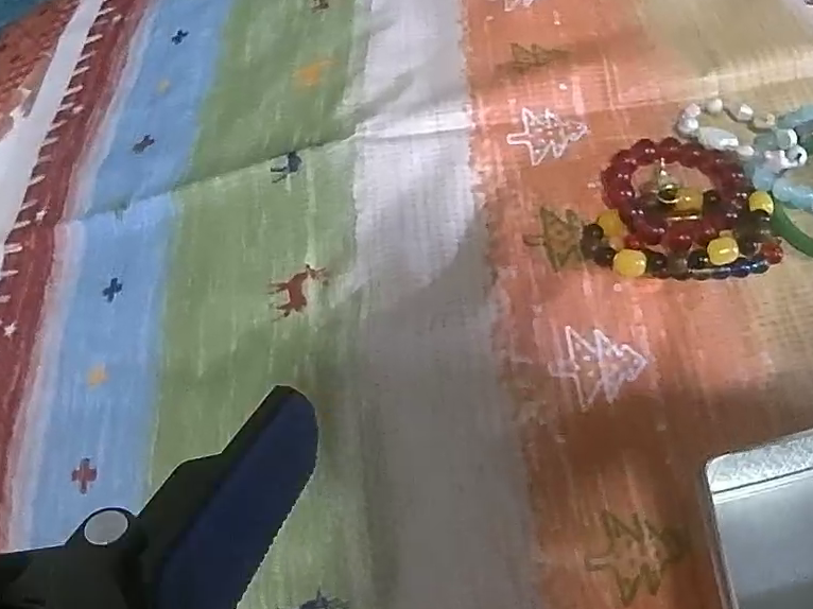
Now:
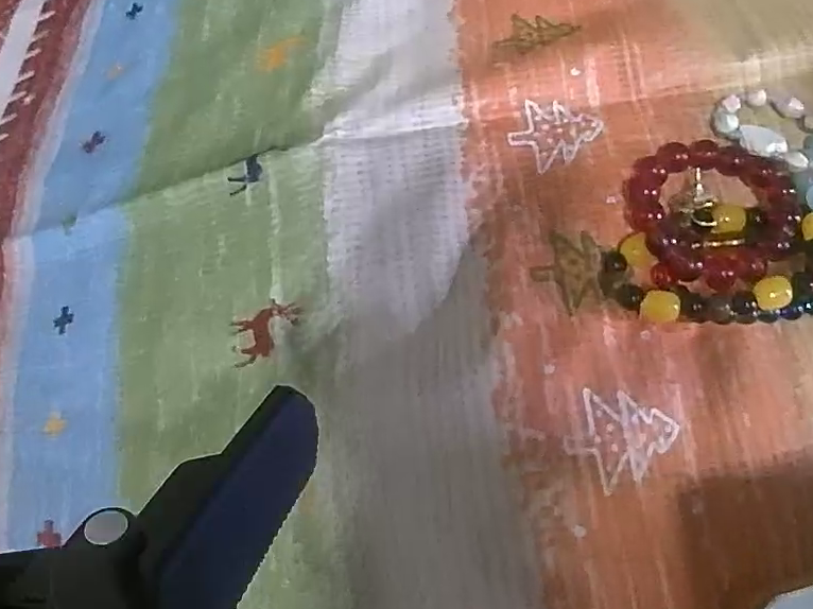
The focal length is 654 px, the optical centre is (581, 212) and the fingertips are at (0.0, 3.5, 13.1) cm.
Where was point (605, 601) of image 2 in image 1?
[581, 499]
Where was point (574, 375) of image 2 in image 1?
[558, 316]
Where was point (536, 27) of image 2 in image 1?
[532, 52]
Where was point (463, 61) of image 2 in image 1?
[471, 78]
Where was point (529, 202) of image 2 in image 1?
[524, 187]
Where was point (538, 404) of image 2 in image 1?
[528, 337]
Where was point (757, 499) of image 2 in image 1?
[711, 419]
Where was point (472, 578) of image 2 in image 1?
[468, 478]
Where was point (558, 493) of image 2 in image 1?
[543, 407]
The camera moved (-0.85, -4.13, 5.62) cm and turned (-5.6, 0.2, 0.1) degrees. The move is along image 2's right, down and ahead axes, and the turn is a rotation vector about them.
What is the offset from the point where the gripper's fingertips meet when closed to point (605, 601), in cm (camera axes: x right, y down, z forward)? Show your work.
In image 1: (581, 499)
Lens distortion: too large to triangulate
Depth by eye ≈ 18.9 cm
Right of the camera ≈ 0.8 cm
Down from the camera ≈ 12.9 cm
From the fingertips = (right, down, depth) - fingertips = (0.8, 12.9, 18.9) - (0.0, 3.5, 13.1) = (0.8, 9.4, 5.8) cm
Would the fingertips close on that exact spot? no
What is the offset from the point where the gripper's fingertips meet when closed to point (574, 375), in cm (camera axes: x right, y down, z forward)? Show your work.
In image 1: (558, 316)
Lens distortion: small
Without the rotation = (558, 316) rotated by (5.6, -0.2, -0.1) degrees = (556, 251)
Disparity in y = 251 - 375 = -124 px
Pixels from centre = 251 - 212 = 39 px
Depth = (focal length · move down - pixels from centre · move ahead) / disparity = (654 · (-4.13) - 39 · 5.62) / (-124) = (-2701.02 - 219.18) / (-124) = -2920.2 / (-124) = 23.5 cm
Right of the camera ≈ -0.3 cm
Down from the camera ≈ 6.0 cm
From the fingertips = (right, down, depth) - fingertips = (-0.3, 6.0, 23.5) - (0.0, 3.5, 13.1) = (-0.3, 2.5, 10.4) cm
Would the fingertips close on that exact spot? no
